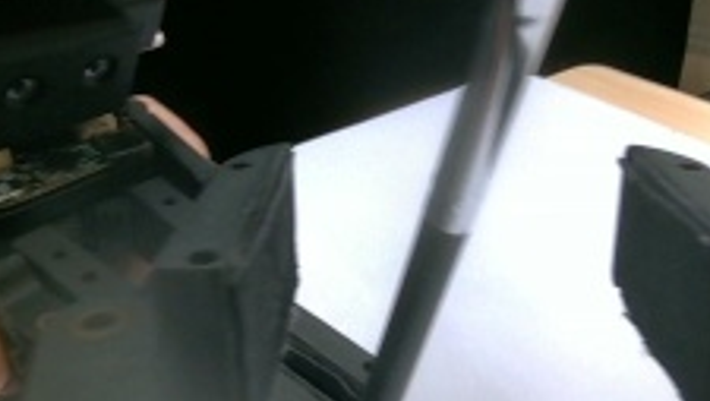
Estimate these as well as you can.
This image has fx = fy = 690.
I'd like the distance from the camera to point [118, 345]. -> 2.5 in
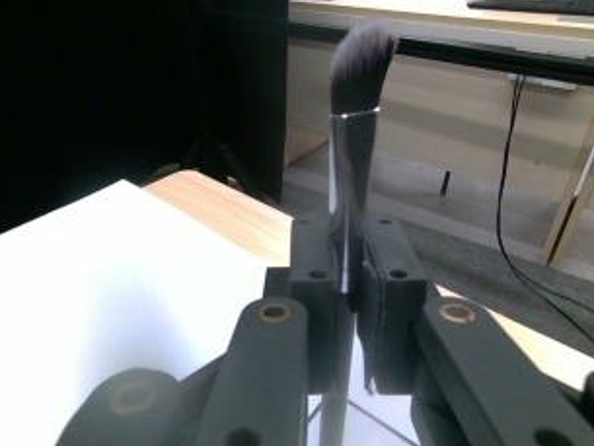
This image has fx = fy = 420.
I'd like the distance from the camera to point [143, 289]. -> 16.0 in
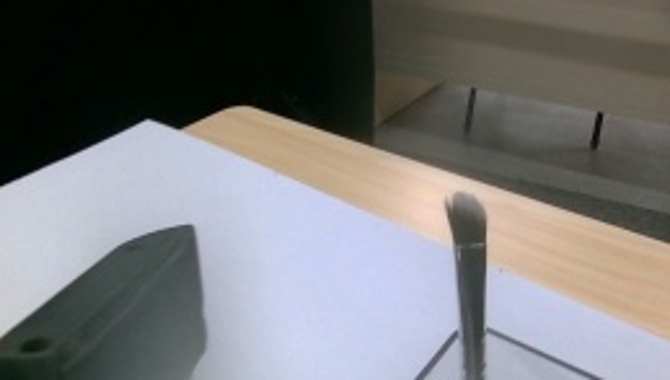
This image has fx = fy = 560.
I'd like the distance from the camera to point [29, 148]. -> 39.8 in
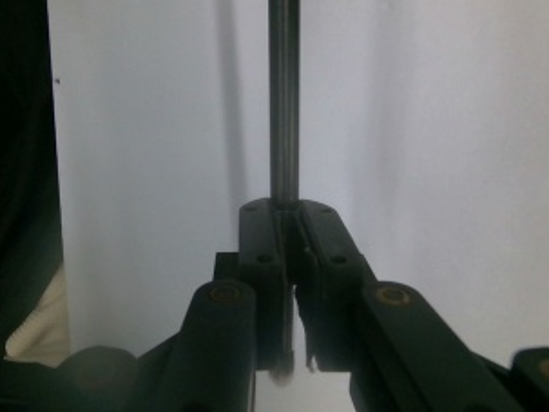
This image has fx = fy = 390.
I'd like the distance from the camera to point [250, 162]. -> 6.6 in
